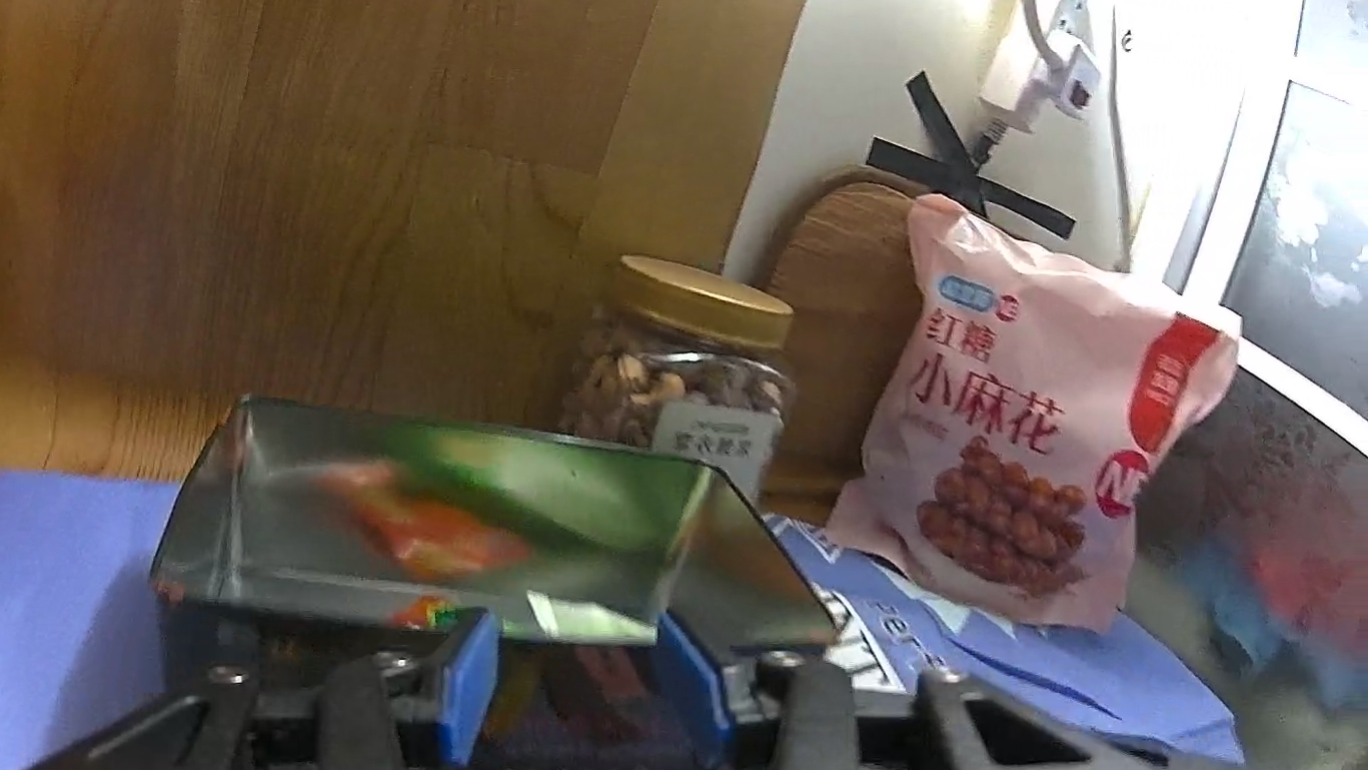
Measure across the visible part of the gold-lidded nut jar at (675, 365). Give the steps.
Physical span ≈ 10.3 cm
Edge pixels: (587, 334), (787, 406)
Span in the image = sqrt((787 - 587)^2 + (406 - 334)^2) = 213 px
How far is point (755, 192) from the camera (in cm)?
39.5
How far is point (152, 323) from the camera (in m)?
0.32
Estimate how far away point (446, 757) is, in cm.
9.6
